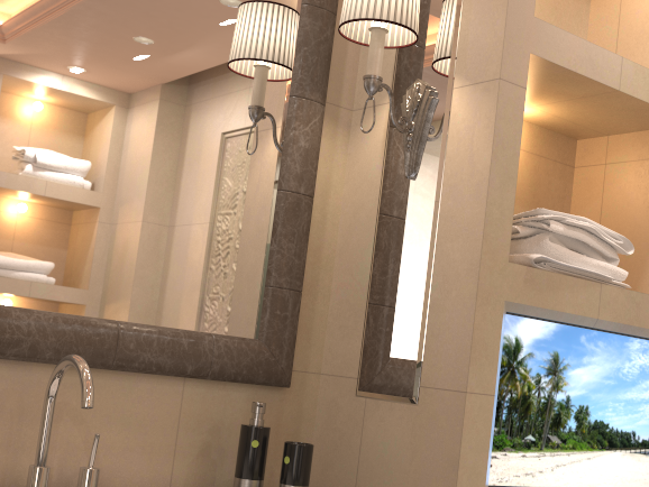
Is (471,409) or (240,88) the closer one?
(471,409)

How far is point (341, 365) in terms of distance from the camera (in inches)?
90.0

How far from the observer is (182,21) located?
2139 mm

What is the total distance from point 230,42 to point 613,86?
34.0 inches

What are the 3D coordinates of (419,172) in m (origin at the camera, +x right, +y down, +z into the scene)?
(0.21, -0.16, 2.17)

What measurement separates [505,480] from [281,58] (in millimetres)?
1056

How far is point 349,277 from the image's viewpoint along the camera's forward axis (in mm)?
2318

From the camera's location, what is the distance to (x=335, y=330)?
233 cm

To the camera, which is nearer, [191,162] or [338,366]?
[191,162]

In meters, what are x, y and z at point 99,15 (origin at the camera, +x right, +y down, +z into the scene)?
(-0.45, -0.46, 2.03)

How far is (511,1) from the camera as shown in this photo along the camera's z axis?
2050 millimetres

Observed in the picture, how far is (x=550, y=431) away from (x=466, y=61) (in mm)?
813

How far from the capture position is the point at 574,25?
2.73 m

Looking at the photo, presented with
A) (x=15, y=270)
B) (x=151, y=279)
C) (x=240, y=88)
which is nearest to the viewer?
(x=15, y=270)

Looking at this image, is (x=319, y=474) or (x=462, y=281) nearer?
(x=462, y=281)

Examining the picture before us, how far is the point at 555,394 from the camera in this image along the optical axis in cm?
213

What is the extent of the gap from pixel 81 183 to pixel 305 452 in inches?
28.0

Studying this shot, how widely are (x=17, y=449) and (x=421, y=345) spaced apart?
83cm

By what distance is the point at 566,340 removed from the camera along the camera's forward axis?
2151mm

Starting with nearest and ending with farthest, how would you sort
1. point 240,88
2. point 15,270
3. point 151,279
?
point 15,270 → point 151,279 → point 240,88

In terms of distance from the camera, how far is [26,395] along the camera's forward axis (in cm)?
194

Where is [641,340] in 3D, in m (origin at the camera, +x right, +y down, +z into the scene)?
(0.75, 0.23, 2.31)

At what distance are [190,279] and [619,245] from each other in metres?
1.01
